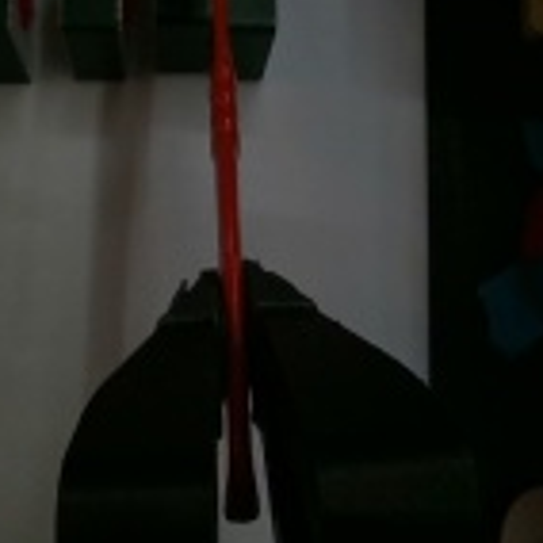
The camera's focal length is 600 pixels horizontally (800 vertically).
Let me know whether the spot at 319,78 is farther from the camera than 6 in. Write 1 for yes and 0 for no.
1

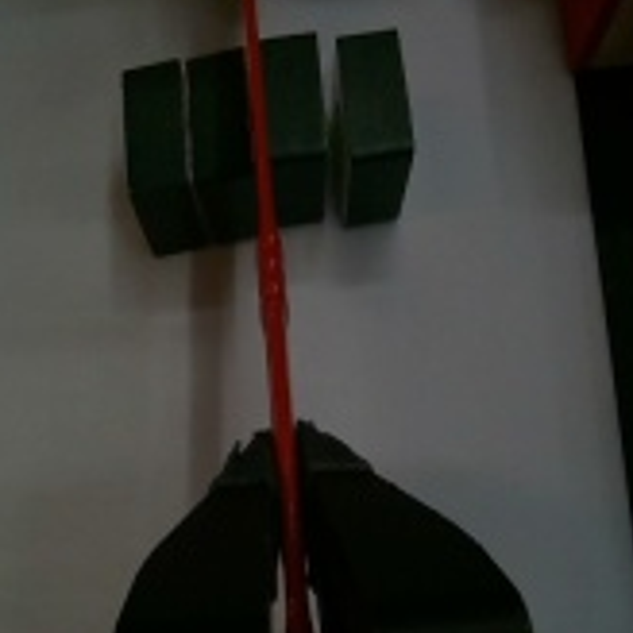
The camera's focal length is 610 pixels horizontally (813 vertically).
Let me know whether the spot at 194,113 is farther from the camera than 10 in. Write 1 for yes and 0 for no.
0

